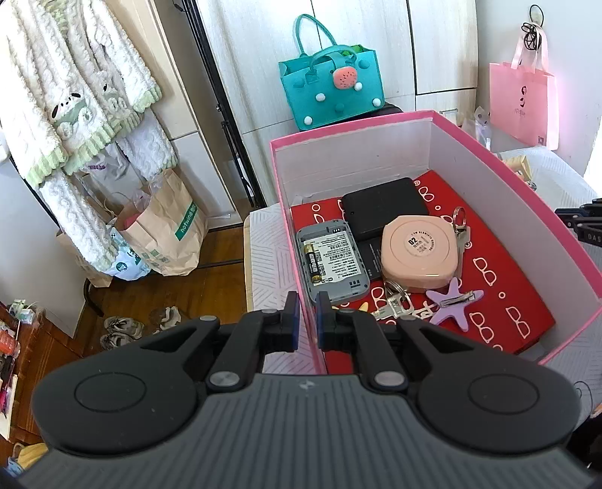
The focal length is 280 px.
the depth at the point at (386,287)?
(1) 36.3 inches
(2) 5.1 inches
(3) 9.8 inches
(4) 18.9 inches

3

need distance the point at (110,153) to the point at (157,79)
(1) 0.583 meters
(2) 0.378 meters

2

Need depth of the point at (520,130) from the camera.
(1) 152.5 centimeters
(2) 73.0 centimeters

2

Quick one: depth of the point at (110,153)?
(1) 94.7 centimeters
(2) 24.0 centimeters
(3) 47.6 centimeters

1

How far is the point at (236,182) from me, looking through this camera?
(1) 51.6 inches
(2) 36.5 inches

1

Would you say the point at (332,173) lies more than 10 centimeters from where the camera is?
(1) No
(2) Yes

2

